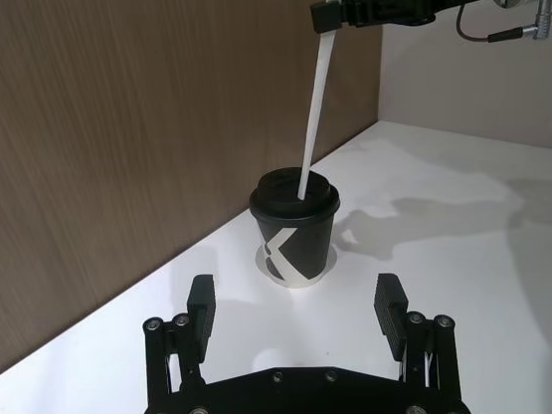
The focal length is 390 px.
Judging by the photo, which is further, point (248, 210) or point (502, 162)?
point (502, 162)

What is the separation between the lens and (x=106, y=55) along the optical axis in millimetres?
350

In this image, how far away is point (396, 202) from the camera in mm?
564

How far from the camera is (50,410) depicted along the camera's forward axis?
0.316 m

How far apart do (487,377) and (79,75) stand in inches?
16.76

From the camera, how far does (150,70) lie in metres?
0.389

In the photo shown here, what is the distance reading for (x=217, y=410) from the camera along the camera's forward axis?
0.121m

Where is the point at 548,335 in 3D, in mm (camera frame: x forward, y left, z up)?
(346, -246, -116)

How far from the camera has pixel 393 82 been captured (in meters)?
0.818

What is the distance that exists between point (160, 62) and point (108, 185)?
134 millimetres

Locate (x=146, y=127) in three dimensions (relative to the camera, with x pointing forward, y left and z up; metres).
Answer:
(0.404, 0.133, 0.081)

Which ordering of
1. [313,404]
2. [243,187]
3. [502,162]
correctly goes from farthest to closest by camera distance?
1. [502,162]
2. [243,187]
3. [313,404]

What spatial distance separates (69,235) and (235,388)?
303 millimetres

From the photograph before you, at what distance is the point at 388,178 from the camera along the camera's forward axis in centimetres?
63.1

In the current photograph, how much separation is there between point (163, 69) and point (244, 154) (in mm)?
171

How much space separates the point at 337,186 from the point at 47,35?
428 mm

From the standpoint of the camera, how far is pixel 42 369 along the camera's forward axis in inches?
13.79

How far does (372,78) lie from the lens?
80.0 centimetres

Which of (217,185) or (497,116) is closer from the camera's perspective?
(217,185)

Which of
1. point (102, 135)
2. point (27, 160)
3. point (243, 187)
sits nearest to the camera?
point (27, 160)

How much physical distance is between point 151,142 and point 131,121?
0.109 feet

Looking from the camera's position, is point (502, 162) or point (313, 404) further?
point (502, 162)

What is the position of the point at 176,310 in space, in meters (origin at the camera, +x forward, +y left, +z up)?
(0.402, 0.102, -0.107)
